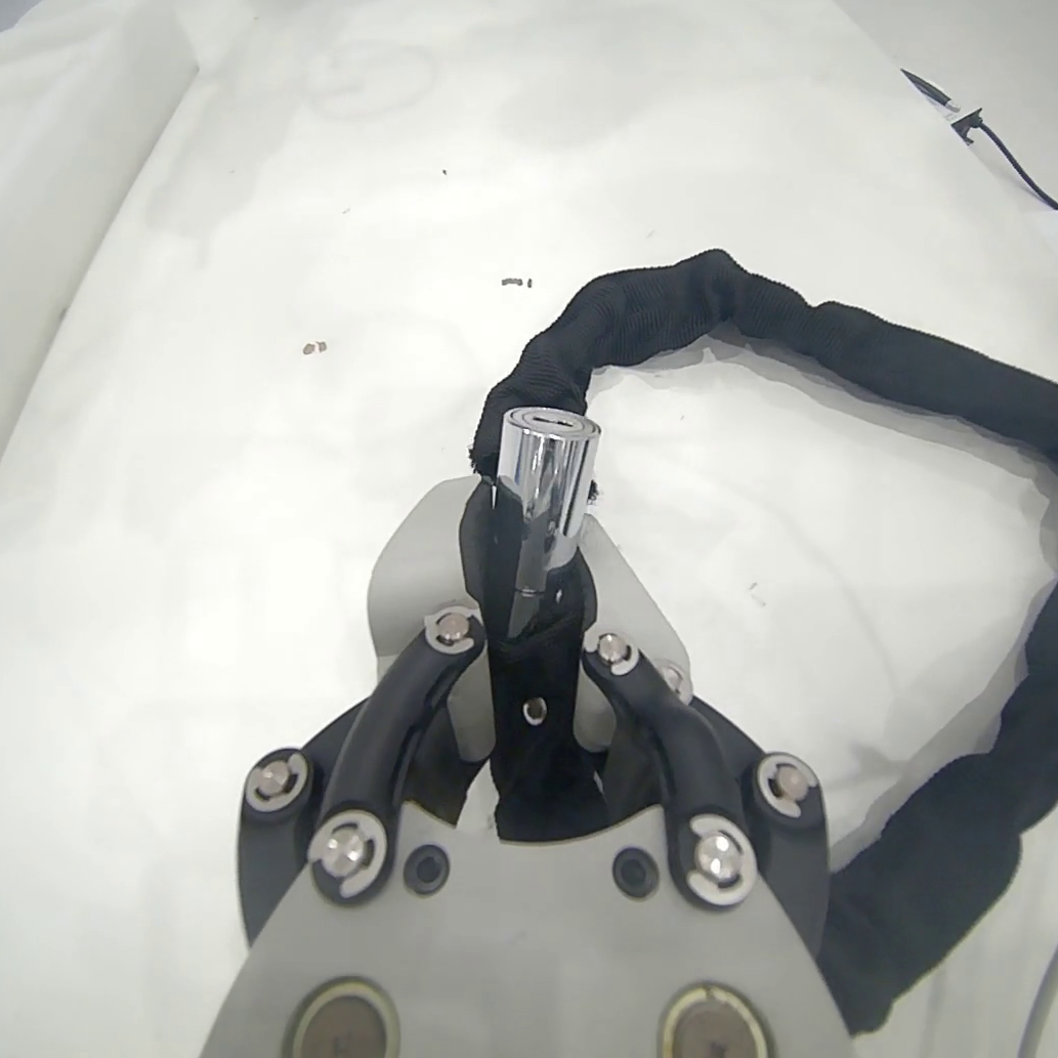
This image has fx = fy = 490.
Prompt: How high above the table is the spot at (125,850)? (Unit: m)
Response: 0.000 m.

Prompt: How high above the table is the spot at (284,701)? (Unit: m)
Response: 0.000 m.

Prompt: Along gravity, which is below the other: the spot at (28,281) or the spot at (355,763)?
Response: The spot at (28,281).

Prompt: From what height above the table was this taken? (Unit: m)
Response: 0.140 m.

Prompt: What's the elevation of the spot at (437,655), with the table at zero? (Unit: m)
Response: 0.057 m.

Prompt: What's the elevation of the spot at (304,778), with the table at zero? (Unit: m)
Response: 0.063 m.

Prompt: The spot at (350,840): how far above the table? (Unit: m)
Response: 0.072 m.

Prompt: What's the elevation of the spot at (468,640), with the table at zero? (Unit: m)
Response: 0.055 m.

